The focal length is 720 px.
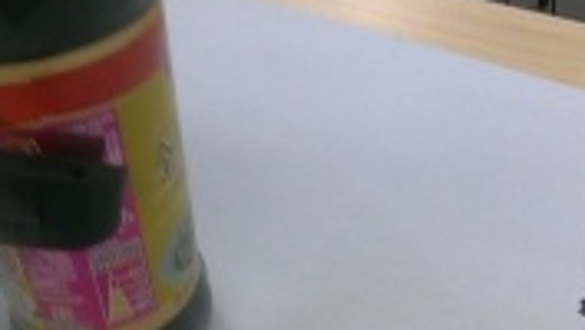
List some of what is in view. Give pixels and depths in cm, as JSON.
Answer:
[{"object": "bottle", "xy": [47, 74], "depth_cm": 14.4}]

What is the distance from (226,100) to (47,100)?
0.685 feet

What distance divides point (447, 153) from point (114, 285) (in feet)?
0.589

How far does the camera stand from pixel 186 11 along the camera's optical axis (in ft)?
1.400

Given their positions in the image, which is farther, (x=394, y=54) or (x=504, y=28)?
(x=504, y=28)

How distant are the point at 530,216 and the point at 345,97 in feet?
0.350

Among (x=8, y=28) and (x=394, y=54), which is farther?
(x=394, y=54)

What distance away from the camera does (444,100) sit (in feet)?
1.152

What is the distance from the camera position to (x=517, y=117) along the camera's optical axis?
1.119 feet

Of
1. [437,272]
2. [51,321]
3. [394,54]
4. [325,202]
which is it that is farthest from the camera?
[394,54]

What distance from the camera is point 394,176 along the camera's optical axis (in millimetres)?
311

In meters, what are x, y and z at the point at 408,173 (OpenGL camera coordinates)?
(0.048, -0.003, -0.312)

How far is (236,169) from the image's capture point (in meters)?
0.316

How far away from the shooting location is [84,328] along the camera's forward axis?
195 mm

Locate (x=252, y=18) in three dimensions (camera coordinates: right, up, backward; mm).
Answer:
(-24, 86, -418)

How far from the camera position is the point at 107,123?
0.158 m

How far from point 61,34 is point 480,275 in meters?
0.184

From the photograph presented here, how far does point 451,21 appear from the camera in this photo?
0.451 meters
